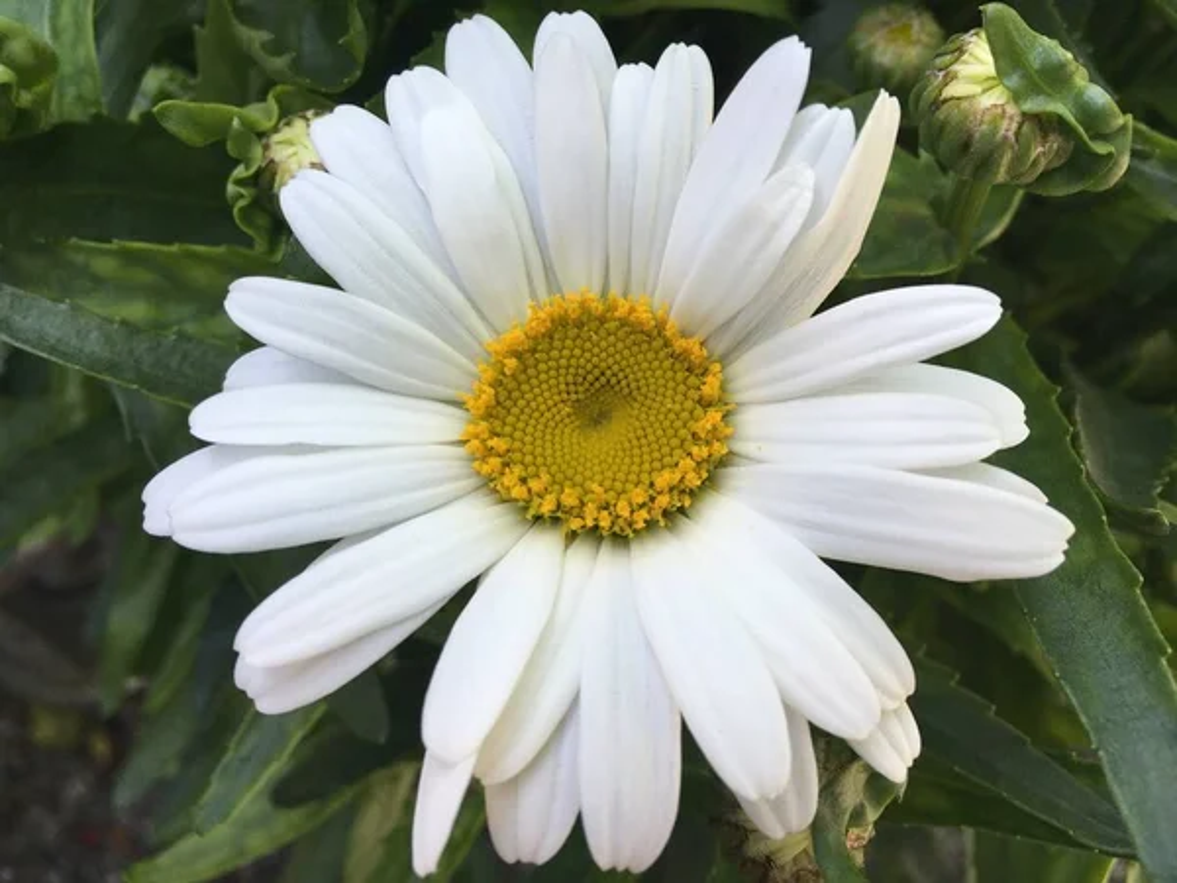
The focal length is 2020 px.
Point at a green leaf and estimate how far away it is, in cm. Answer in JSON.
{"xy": [1009, 762], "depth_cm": 20.4}
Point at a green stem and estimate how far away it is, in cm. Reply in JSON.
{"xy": [964, 216], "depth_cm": 20.1}
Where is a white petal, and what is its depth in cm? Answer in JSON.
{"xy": [909, 519], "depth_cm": 17.2}
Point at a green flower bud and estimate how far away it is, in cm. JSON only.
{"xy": [981, 118], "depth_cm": 18.1}
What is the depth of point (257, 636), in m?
0.178
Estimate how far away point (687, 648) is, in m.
0.177
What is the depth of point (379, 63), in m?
0.232
